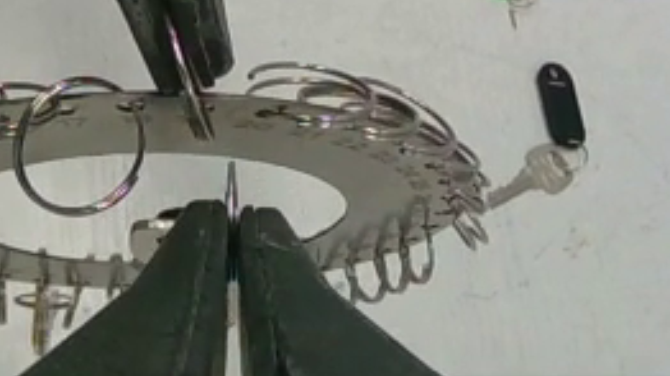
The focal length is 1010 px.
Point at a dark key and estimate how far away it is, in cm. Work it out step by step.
Pixel: (558, 103)
Endpoints: (550, 64), (571, 145)
Size in the image = sqrt((571 - 550)**2 + (145 - 64)**2) = 84 px
Physical size ~ 4.6 cm
Distance from the camera = focal length * physical size / size in the image = 1010 * 4.6 / 84 = 55.3 cm
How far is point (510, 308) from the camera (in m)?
0.474
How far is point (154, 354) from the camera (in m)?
0.089
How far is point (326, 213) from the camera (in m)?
0.464
